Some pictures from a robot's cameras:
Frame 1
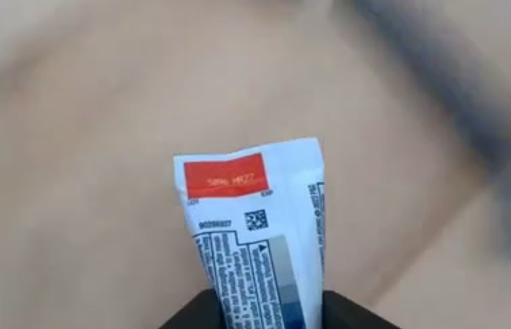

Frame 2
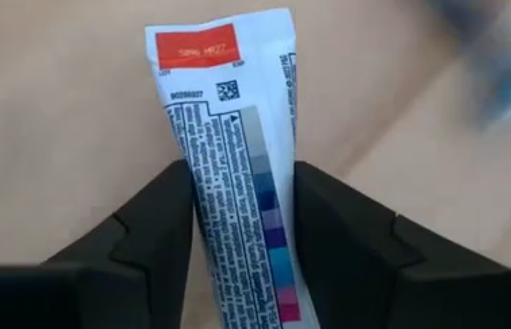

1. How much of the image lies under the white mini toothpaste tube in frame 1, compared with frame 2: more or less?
less
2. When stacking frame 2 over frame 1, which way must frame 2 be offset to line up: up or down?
down
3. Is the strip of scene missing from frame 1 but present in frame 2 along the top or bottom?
bottom
